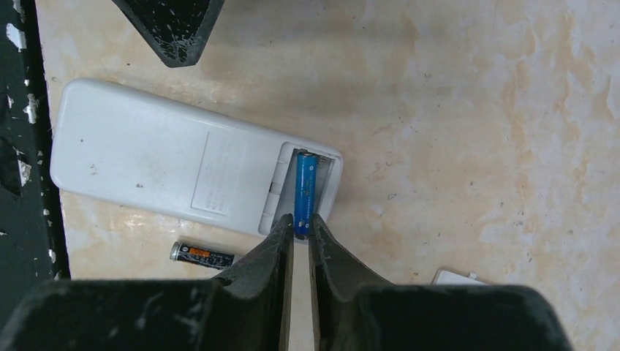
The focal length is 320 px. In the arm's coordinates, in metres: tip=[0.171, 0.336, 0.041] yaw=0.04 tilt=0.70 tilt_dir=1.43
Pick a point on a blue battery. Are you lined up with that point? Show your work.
Blue battery: at (306, 159)
Spot straight below the gripper: (298, 213)
Gap right in the picture ≈ 0.003 m
Gap up in the picture ≈ 0.028 m
Picture right, in the arm's axes = (cos(yaw), sin(yaw)) = (cos(0.04), sin(0.04)) = (0.999, 0.040)
Picture up, in the arm's axes = (-sin(yaw), cos(yaw)) = (-0.040, 0.999)
Move = gap right * picture right + gap up * picture up = 0.003 * (0.999, 0.040) + 0.028 * (-0.040, 0.999) = (0.002, 0.028) m
New position = tip + move = (0.171, 0.336) + (0.002, 0.028) = (0.173, 0.364) m
Distance to move = sqrt(0.002^2 + 0.028^2) = 0.028 m
Lined up (within 0.02 m)? 0.028 >= 0.02, so no
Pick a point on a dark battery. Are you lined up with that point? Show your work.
Dark battery: at (186, 252)
Spot straight below the gripper: (298, 213)
Gap right in the picture ≈ -0.059 m
Gap up in the picture ≈ -0.023 m
Picture right, in the arm's axes = (cos(yaw), sin(yaw)) = (cos(0.04), sin(0.04)) = (0.999, 0.040)
Picture up, in the arm's axes = (-sin(yaw), cos(yaw)) = (-0.040, 0.999)
Move = gap right * picture right + gap up * picture up = -0.059 * (0.999, 0.040) + (-0.023) * (-0.040, 0.999) = (-0.058, -0.025) m
New position = tip + move = (0.171, 0.336) + (-0.058, -0.025) = (0.113, 0.311) m
Distance to move = sqrt((-0.058)^2 + (-0.025)^2) = 0.063 m
Lined up (within 0.02 m)? 0.063 >= 0.02, so no
